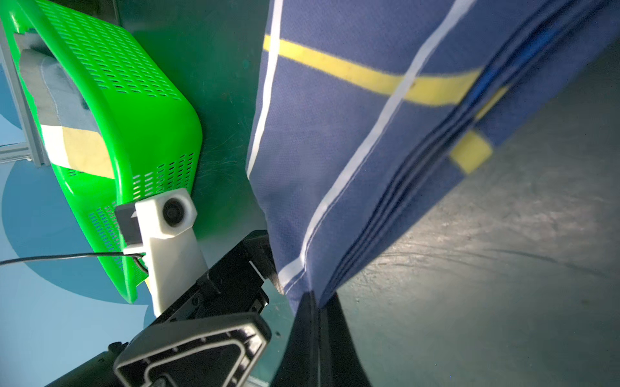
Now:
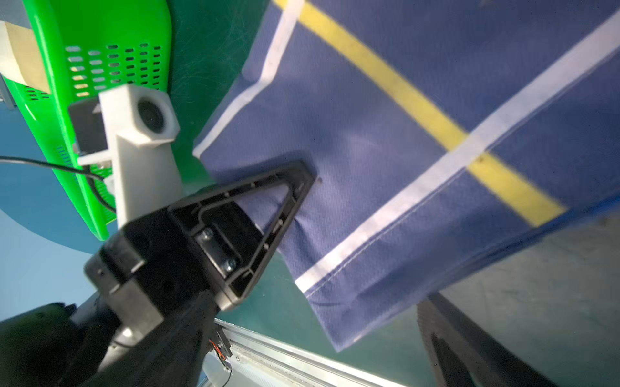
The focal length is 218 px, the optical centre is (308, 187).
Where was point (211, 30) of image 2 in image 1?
[238, 149]
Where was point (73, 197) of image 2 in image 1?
[102, 261]
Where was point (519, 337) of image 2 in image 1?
out of view
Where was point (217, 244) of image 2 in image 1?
moved
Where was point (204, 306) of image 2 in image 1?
on the gripper
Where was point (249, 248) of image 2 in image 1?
moved
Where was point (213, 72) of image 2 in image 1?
[238, 176]
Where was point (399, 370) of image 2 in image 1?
out of view
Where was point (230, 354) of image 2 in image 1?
out of view
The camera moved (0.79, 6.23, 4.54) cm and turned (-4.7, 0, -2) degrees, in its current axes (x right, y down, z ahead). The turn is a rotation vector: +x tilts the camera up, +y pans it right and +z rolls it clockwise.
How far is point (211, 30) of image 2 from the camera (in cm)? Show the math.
Match in image 1: (238, 149)
Lens distortion: small, but non-square pixels can throw off triangulation
Depth: about 17.8 cm
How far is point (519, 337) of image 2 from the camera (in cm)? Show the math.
Match in image 1: out of view, so can't triangulate
Depth: about 12.5 cm
